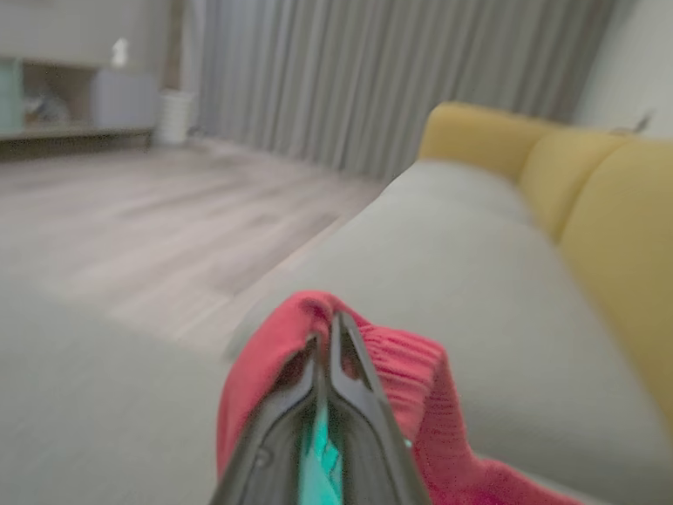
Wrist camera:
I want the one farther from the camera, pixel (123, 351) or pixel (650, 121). pixel (650, 121)
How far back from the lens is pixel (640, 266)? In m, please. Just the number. 0.8
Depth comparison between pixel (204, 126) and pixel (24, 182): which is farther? pixel (204, 126)
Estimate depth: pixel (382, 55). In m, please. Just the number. 3.3
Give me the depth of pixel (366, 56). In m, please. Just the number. 3.4
